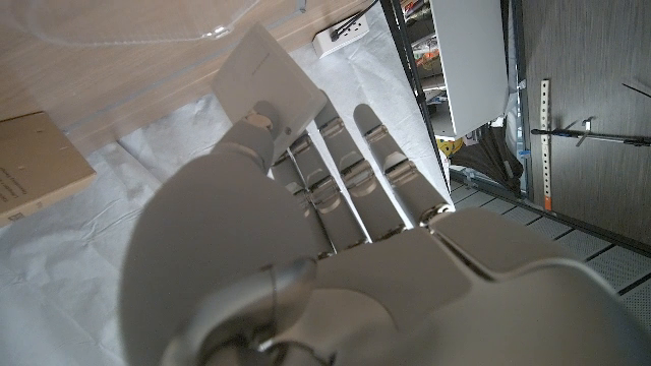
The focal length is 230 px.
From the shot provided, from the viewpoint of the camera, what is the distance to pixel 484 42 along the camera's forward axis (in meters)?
1.51

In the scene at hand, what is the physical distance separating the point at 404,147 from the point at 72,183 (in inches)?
32.89

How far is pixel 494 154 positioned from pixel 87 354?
2912mm

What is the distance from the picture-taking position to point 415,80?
78.2 centimetres

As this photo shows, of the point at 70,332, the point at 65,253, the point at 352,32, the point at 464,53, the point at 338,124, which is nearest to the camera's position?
the point at 338,124

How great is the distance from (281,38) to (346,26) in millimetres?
191

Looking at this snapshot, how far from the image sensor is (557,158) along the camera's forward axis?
1.64 meters

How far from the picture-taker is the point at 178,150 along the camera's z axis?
0.69 metres

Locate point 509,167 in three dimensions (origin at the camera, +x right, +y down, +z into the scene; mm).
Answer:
(1705, -189, 2058)

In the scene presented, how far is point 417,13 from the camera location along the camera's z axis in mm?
1694

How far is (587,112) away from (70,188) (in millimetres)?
2256

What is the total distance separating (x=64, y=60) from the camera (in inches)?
8.80

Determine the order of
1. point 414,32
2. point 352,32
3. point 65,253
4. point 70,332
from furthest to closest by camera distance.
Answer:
1. point 414,32
2. point 70,332
3. point 65,253
4. point 352,32

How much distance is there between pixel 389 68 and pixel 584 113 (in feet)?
5.01

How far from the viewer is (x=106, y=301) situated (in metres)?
0.78

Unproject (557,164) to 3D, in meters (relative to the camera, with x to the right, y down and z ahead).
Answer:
(1.734, -0.173, 1.660)

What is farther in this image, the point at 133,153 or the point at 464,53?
the point at 464,53

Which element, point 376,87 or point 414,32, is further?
point 414,32

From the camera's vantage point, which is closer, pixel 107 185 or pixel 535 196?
pixel 107 185

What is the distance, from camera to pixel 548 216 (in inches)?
76.65

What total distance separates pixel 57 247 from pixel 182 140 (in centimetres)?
48.0

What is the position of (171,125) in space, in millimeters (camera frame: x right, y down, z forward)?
(-443, -175, 668)

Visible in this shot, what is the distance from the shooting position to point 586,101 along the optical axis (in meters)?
1.34
